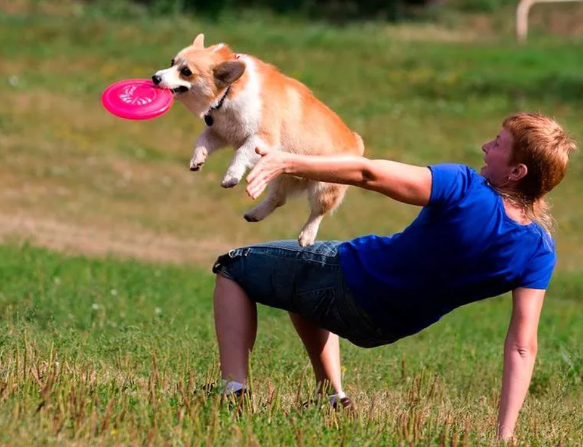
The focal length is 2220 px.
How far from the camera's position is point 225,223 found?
3050cm

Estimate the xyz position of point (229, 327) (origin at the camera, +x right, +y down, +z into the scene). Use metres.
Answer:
(-0.29, 0.49, 10.35)

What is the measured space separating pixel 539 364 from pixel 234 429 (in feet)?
21.9

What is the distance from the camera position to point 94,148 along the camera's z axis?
3544 cm

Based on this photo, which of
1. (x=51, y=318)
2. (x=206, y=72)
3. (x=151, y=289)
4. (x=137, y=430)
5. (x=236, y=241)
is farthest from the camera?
(x=236, y=241)

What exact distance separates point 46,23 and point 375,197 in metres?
17.5

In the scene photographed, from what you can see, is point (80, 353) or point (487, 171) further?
point (80, 353)

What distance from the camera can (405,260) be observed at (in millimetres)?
9789

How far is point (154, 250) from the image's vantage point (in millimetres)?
26937

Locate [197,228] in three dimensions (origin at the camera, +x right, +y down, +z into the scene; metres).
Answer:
(-1.26, 0.06, 29.84)

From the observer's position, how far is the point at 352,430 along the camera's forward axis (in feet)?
30.4

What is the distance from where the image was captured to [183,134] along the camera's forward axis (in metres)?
38.1

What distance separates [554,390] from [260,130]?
11.4 feet

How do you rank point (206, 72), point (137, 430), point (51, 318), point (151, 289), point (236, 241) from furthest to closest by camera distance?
1. point (236, 241)
2. point (151, 289)
3. point (51, 318)
4. point (206, 72)
5. point (137, 430)

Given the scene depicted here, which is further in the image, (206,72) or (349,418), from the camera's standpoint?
(206,72)

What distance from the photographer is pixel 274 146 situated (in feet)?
37.9

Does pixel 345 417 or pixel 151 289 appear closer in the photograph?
pixel 345 417

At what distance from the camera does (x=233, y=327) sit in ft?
34.0

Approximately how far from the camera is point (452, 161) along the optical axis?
3716 cm

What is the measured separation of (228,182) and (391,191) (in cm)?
182

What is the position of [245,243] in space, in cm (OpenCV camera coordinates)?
(-59, 26, 2853)

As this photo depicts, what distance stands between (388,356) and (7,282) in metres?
4.08

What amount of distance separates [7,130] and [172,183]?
3678 millimetres
